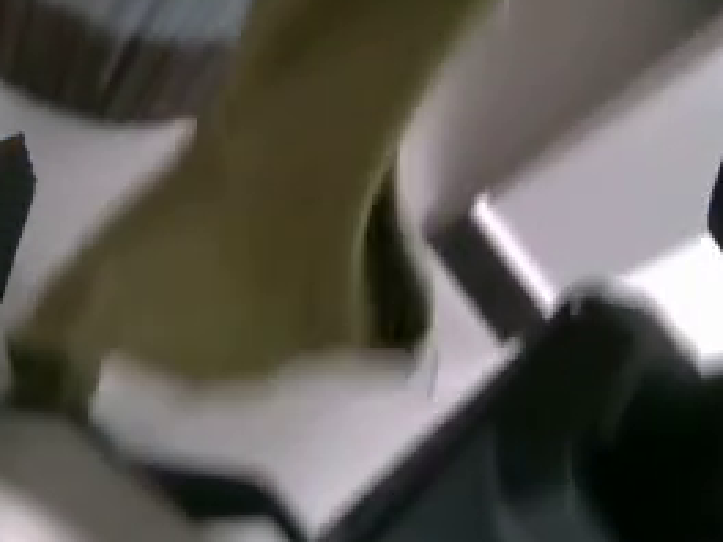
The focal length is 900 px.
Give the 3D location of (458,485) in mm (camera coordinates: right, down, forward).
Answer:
(37, 81, 351)

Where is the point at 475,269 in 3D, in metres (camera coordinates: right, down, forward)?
(0.121, -0.003, 0.964)

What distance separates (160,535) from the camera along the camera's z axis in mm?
523

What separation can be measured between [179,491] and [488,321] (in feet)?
1.68

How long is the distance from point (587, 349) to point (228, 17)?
465mm

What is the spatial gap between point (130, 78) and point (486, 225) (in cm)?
38.5

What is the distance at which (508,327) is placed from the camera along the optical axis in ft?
3.19

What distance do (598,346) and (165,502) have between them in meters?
0.29

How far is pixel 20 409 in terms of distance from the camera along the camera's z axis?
0.53 m

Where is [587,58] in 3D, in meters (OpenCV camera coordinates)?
(0.312, -0.294, 1.226)

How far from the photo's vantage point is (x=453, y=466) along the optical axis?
354mm

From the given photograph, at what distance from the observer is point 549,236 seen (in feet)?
2.98

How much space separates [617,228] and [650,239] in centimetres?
3.2

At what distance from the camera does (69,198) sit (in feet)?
2.73

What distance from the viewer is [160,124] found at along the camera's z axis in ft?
2.92

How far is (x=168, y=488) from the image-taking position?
1.789ft

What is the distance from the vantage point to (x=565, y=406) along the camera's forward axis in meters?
0.37
